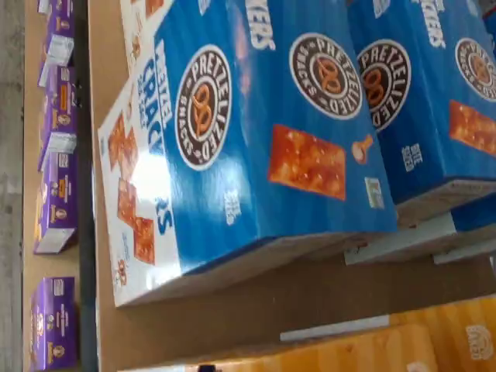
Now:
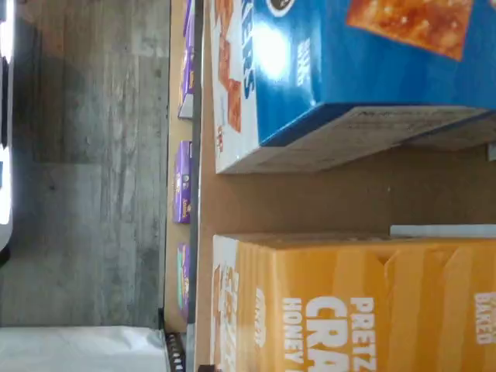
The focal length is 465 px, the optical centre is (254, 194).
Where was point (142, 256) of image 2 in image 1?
out of view
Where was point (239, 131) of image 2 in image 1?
[151, 263]
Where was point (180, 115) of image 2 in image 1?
[37, 250]
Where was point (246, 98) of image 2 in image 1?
[162, 233]
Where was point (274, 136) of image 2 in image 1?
[201, 266]
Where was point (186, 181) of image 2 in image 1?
[50, 322]
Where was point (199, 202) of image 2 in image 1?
[98, 342]
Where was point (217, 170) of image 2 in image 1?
[117, 304]
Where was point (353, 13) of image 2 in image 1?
[272, 172]
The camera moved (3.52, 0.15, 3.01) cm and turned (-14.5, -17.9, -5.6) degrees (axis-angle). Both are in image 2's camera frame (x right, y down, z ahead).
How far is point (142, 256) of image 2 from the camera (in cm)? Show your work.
In image 1: out of view, so can't triangulate
Estimated depth ~ 101.5 cm
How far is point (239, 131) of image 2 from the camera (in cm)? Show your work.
In image 1: (151, 263)
Lens distortion: small
Without the rotation = (151, 263) rotated by (14.5, 17.9, 5.6) degrees = (298, 141)
Shift in x = 298 - 239 = 59 px
Pixels from centre = 298 - 254 = 44 px
Depth = (focal length * move right - pixels from centre * move ahead) / shift = (465 * 3.52 - 44 * 3.01) / 59 = (1636.8 - 132.44) / 59 = 1504.36 / 59 = 25.5 cm
